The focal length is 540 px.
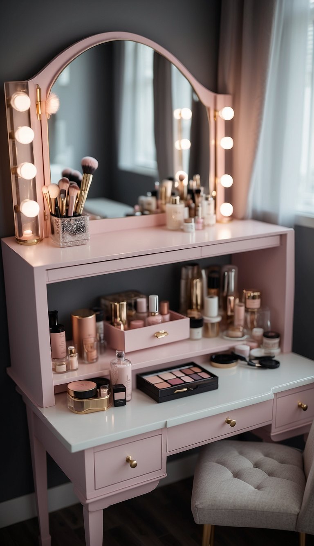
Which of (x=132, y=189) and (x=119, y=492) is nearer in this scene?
(x=119, y=492)

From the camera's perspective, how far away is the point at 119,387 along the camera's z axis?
168 centimetres

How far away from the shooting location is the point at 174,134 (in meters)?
2.07

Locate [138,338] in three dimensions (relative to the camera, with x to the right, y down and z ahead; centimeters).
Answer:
(-6, 23, 188)

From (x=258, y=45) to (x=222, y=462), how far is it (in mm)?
1507

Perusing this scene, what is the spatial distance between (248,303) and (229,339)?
0.54 feet

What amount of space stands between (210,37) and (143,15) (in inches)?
12.5

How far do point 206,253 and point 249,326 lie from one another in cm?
45

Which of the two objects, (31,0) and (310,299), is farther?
(310,299)

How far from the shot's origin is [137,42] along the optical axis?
6.40ft

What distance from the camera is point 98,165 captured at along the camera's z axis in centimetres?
192

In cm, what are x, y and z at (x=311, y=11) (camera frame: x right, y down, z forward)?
(56, -94, 195)

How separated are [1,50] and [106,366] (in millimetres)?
1087

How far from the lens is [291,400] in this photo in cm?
189

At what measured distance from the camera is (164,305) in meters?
1.98

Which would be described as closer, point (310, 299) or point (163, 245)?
point (163, 245)

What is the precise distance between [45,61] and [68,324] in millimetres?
932

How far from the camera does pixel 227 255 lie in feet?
7.86

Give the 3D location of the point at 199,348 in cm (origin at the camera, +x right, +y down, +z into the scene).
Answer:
(16, 28, 197)

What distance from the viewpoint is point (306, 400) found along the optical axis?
193 centimetres

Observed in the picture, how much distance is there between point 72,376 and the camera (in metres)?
1.74
